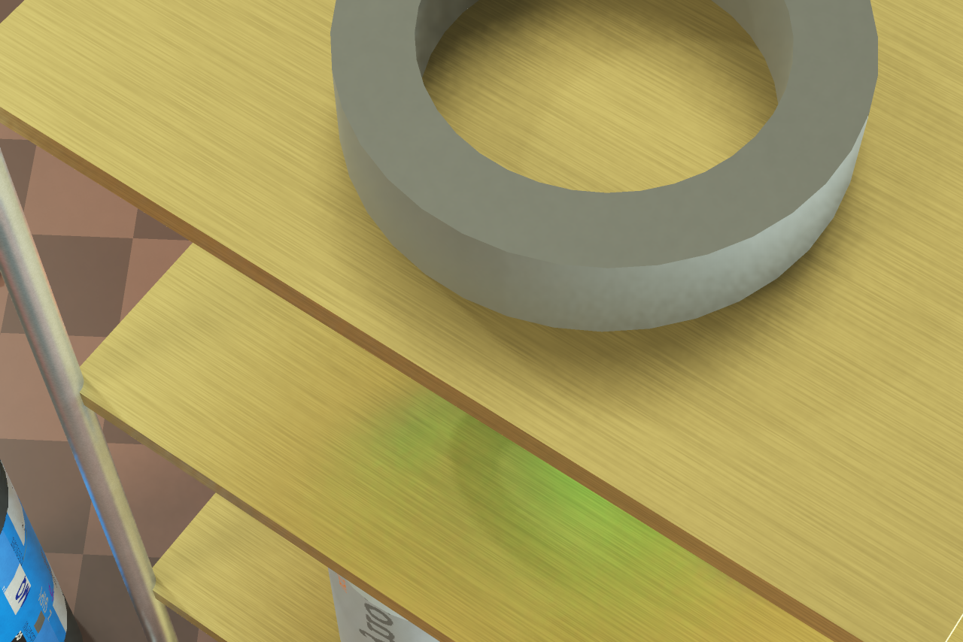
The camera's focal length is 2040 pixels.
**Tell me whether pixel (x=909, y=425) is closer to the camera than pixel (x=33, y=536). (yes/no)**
yes

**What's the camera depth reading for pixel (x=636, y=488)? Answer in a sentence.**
I'd say 387 mm.

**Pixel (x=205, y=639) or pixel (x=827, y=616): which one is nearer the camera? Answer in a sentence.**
That's pixel (x=827, y=616).

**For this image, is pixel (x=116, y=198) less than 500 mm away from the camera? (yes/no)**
no

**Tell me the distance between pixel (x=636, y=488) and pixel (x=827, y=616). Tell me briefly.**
Somewhere around 43 mm.

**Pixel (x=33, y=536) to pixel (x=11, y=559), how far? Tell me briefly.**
Estimated: 34 mm.

